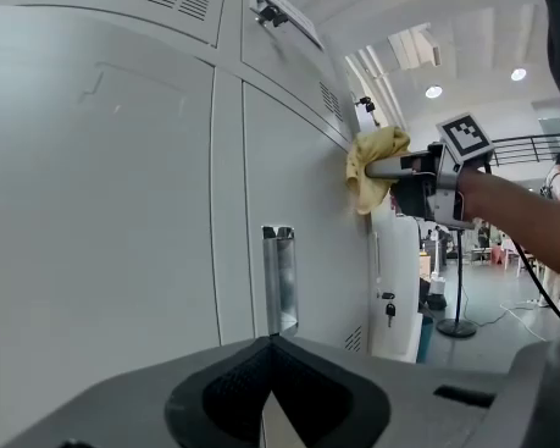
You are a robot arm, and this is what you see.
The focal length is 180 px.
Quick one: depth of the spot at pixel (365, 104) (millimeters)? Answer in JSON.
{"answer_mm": 403}
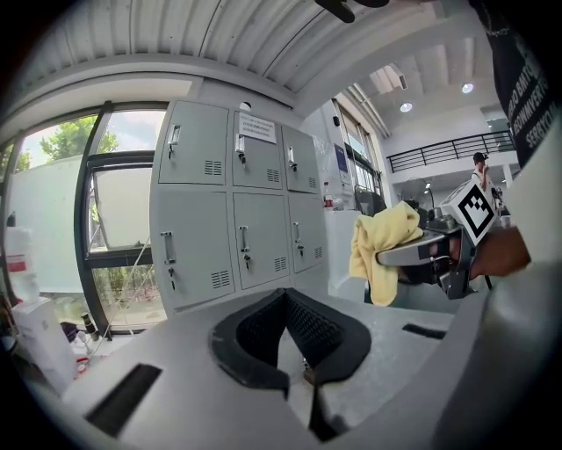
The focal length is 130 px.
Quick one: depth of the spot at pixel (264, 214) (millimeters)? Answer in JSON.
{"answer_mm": 627}
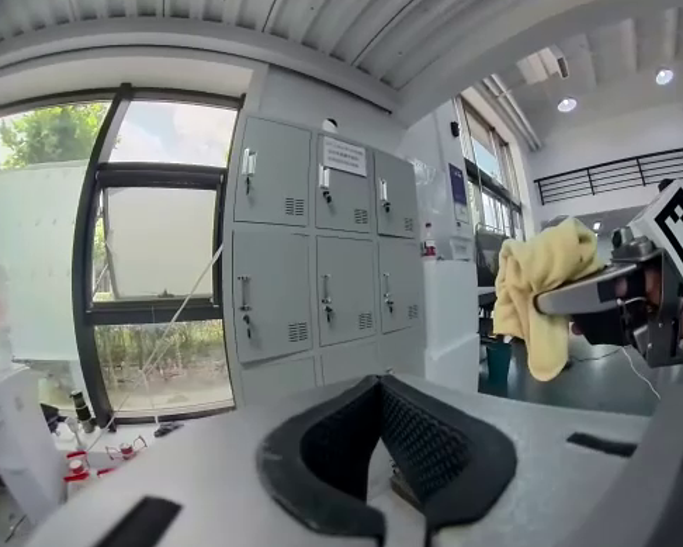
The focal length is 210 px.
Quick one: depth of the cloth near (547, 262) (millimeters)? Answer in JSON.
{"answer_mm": 139}
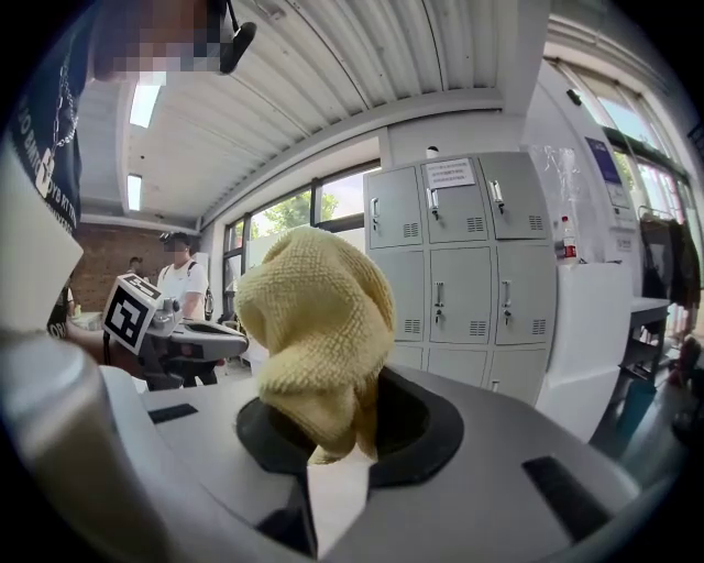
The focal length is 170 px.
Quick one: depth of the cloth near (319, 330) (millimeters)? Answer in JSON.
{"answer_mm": 68}
